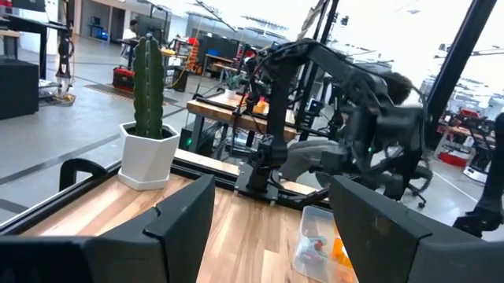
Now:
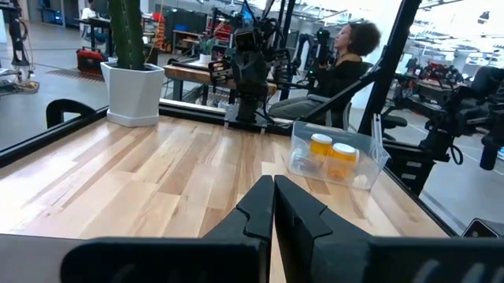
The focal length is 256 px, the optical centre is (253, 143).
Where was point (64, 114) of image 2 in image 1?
[77, 173]
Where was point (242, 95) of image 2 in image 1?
[255, 163]
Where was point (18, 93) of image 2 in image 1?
[55, 105]
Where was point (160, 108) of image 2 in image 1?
[172, 167]
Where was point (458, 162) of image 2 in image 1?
hidden
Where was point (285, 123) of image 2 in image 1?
[297, 195]
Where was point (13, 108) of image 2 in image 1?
[49, 120]
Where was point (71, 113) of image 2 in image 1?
[83, 172]
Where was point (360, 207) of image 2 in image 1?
out of view
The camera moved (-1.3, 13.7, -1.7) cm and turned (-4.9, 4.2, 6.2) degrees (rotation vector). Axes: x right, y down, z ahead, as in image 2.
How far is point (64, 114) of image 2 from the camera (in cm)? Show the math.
In image 1: (77, 173)
Lens distortion: small
With the camera's turn undone = (77, 173) rotated by (4.9, -4.2, -6.2) degrees = (53, 173)
Parallax in y = 173 - 114 = 59 px
Pixels from centre = 173 - 143 = 30 px
Depth = (focal length * move down - pixels from centre * move ahead) / parallax = (256 * 13.7 - 30 * (-1.7)) / 59 = (3507.2 - (-51)) / 59 = 3558.2 / 59 = 60.3 cm
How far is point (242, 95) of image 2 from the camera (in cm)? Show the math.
In image 1: (255, 163)
Lens distortion: small
With the camera's turn undone = (255, 163) rotated by (4.9, -4.2, -6.2) degrees = (237, 142)
Parallax in y = 142 - 95 = 47 px
Pixels from centre = 142 - 143 = -1 px
Depth = (focal length * move down - pixels from centre * move ahead) / parallax = (256 * 13.7 - (-1) * (-1.7)) / 47 = (3507.2 - 1.7) / 47 = 3505.5 / 47 = 74.6 cm
